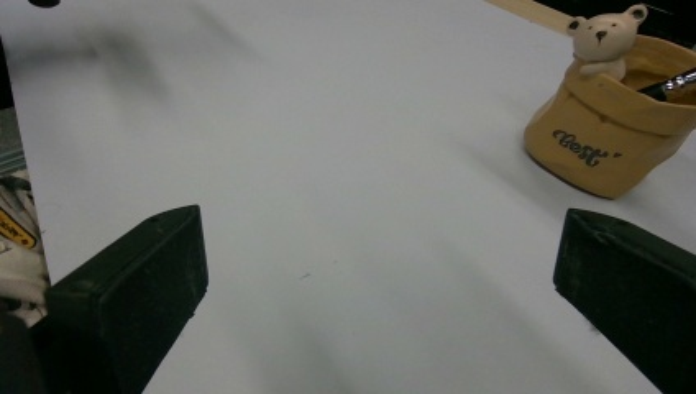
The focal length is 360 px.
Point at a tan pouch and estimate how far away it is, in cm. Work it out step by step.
Position in the image: (603, 133)
Endpoints: (566, 71), (675, 150)
Apparent span = √((675 - 566)² + (150 - 71)²) = 135 px
Actual span ≈ 7.5 cm
Distance from the camera = focal length · actual span / apparent span = 360 · 7.5 / 135 = 20.0 cm
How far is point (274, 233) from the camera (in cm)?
22.2
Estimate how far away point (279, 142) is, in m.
0.276
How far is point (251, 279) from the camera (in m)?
0.202
